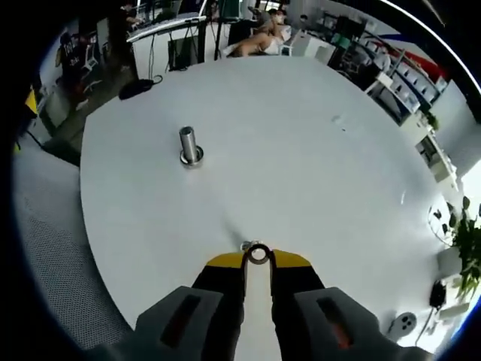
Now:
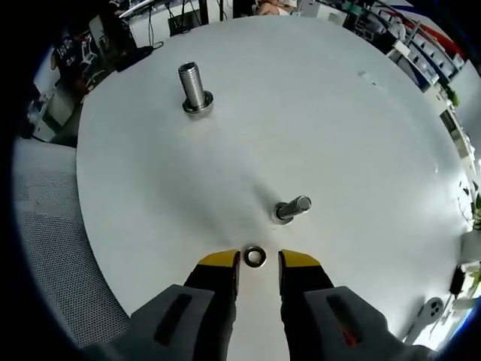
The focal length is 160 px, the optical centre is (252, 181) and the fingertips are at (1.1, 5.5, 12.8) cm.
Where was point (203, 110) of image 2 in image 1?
[195, 163]
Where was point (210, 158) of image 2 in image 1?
[199, 202]
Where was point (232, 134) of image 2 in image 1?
[217, 184]
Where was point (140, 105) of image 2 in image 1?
[142, 144]
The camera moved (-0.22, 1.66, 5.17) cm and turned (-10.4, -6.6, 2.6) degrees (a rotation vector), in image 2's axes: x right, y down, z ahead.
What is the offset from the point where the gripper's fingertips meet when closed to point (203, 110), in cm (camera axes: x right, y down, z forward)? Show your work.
Same point in image 1: (195, 163)
Lens distortion: too large to triangulate
Estimated depth ≈ 14.7 cm
Right of the camera ≈ -5.1 cm
Down from the camera ≈ -7.3 cm
Offset = (right, down, depth) - fingertips = (-5.1, -7.3, 14.7) - (1.1, 5.5, 12.8) = (-6.2, -12.8, 1.9) cm
Is that point where the fingertips would close? no
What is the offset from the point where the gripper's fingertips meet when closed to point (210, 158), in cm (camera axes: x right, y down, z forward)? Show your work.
Same point in image 1: (199, 202)
Lens distortion: too large to triangulate
Estimated depth ≈ 14.8 cm
Right of the camera ≈ -4.1 cm
Down from the camera ≈ -2.2 cm
Offset = (right, down, depth) - fingertips = (-4.1, -2.2, 14.8) - (1.1, 5.5, 12.8) = (-5.2, -7.7, 2.0) cm
Is that point where the fingertips would close? no
